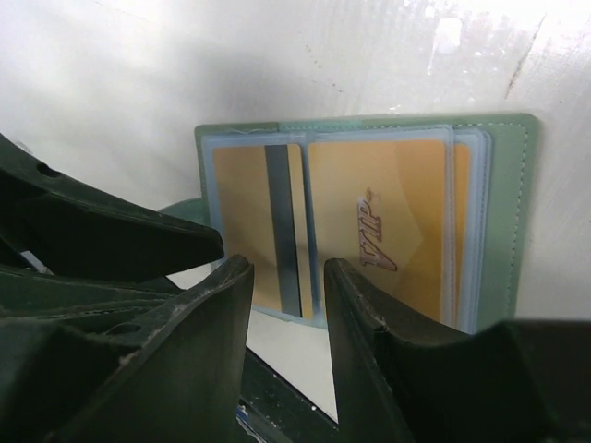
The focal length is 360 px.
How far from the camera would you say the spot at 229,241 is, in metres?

~0.205 m.

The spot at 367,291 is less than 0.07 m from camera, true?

No.

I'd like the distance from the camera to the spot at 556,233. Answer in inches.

~4.6 in.

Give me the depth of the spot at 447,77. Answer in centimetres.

~12.3 cm.

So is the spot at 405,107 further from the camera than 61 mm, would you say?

Yes.

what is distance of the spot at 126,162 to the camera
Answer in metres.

~0.260 m.

